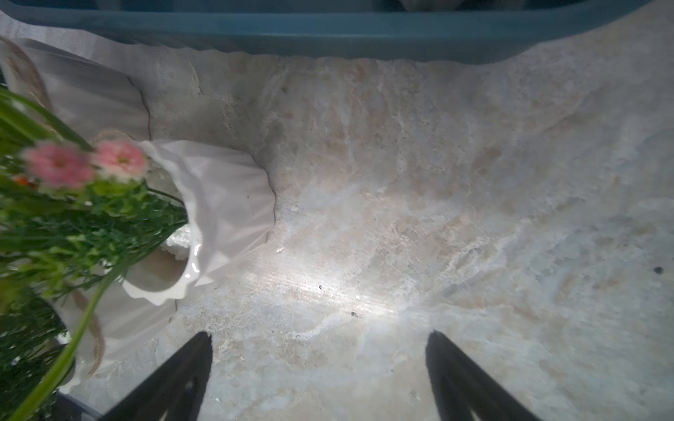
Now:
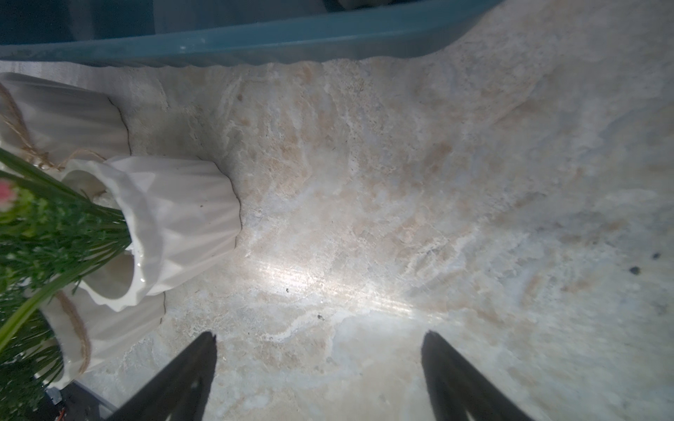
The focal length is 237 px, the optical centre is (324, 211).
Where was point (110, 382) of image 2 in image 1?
[98, 388]
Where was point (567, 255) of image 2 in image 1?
[600, 255]
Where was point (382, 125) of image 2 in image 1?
[435, 127]
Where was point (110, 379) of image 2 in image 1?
[99, 385]
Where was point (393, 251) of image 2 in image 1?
[435, 249]
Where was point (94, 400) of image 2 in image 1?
[76, 408]
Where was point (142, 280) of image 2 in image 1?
[196, 271]
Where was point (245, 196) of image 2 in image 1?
[281, 190]
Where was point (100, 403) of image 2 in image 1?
[83, 411]
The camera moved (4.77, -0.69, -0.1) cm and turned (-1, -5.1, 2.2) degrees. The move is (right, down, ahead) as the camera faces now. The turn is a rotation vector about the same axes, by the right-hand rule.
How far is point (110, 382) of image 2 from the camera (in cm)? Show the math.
Same point in image 1: (98, 388)
Lens distortion: small, but non-square pixels can throw off triangulation
Estimated depth ≈ 32.3 cm
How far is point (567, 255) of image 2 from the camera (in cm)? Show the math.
Same point in image 1: (600, 255)
Lens distortion: small
Without the rotation = (600, 255) rotated by (1, 5.1, -2.2) degrees = (656, 243)
Disparity in x = 656 - 567 = 89 px
Pixels from centre = 656 - 324 = 332 px
Depth = (focal length · move right - pixels from centre · move ahead) / disparity = (237 · 4.77 - 332 · (-0.1)) / 89 = (1130.49 - (-33.2)) / 89 = 1163.69 / 89 = 13.1 cm
